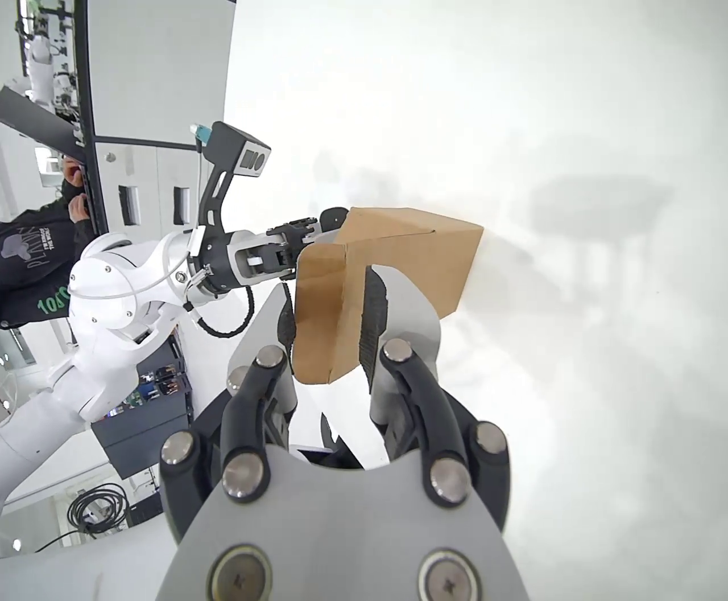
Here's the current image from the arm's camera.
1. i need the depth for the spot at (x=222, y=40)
Approximately 60 centimetres.
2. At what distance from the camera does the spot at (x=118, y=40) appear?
Approximately 50 centimetres.
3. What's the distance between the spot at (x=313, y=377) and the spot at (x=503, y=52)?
Approximately 26 centimetres.
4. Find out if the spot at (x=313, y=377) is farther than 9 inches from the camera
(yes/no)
No.
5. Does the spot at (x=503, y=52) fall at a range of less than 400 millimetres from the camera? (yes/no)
Yes.
